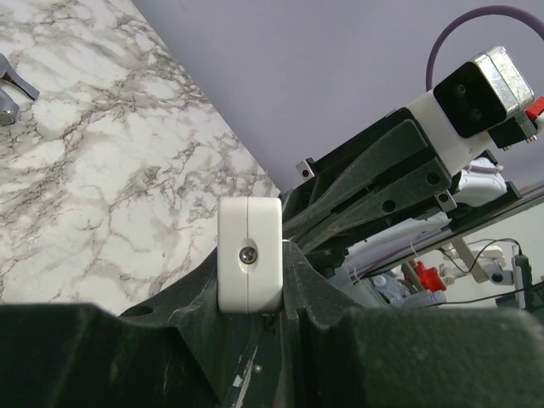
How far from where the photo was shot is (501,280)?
0.812 m

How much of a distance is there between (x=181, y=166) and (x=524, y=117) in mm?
490

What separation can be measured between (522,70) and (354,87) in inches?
12.27

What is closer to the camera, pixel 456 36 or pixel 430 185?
pixel 430 185

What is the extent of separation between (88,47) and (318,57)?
433mm

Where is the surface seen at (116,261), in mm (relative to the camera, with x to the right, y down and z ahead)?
(-186, 63, 391)

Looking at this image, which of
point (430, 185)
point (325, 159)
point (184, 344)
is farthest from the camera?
point (325, 159)

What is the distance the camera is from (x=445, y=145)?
0.221 meters

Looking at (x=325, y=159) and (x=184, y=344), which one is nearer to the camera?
(x=184, y=344)

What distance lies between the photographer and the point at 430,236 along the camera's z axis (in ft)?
2.607

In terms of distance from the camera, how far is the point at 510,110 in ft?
0.612

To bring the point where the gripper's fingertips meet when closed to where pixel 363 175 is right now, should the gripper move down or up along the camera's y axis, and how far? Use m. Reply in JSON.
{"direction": "up", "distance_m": 0.040}

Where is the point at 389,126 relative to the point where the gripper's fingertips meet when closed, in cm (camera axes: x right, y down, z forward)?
(8.4, -7.4, 7.4)

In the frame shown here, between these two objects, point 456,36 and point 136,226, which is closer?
point 136,226

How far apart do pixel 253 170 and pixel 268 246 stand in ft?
2.254

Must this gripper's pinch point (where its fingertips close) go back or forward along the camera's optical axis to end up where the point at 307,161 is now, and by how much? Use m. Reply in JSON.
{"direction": "forward", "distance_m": 0.120}

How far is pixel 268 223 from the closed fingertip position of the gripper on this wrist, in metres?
0.054

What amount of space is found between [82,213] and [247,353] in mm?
292

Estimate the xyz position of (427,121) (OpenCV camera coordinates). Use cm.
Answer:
(10.2, -5.8, 22.0)

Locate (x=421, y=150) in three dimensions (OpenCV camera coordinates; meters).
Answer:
(0.094, -0.037, 0.213)

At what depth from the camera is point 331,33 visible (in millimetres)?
677

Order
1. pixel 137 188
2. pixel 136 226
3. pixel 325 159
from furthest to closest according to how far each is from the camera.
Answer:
1. pixel 137 188
2. pixel 136 226
3. pixel 325 159

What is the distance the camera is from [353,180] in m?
0.212

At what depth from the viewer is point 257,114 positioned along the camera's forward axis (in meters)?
0.788

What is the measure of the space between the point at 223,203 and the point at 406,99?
708 mm

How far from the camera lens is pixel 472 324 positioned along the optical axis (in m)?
0.033

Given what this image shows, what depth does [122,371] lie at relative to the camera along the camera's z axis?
46 mm
